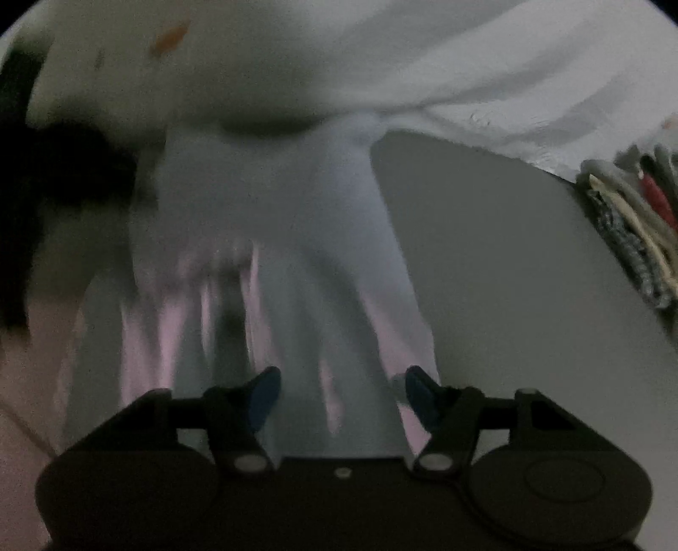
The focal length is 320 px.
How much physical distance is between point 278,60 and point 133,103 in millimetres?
202

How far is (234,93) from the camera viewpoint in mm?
313

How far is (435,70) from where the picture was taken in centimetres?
30.8

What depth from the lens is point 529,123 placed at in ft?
1.209

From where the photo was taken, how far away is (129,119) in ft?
0.999

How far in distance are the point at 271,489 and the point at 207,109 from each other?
423mm

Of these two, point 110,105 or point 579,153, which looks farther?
point 579,153

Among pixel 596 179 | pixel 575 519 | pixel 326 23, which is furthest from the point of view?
pixel 596 179

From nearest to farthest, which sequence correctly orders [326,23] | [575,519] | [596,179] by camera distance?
[575,519], [326,23], [596,179]

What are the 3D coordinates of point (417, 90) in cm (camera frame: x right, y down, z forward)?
(8.9, -26.6, 34.0)

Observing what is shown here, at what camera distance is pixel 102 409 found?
0.413 ft

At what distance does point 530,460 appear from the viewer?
0.170 feet

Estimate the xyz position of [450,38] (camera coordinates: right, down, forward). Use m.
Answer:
(0.121, -0.304, 0.266)

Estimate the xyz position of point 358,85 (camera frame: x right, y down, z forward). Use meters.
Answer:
(0.013, -0.259, 0.328)

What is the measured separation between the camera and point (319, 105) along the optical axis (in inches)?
13.69

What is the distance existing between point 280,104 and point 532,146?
15.00 inches

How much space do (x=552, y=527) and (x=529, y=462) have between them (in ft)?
0.065

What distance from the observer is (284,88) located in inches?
12.62

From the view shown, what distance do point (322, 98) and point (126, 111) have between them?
0.270 m

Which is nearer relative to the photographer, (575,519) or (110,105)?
(575,519)

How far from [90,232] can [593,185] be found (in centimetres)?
65.2

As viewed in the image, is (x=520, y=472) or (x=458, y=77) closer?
(x=520, y=472)

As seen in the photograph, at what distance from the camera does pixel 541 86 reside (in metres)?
0.313
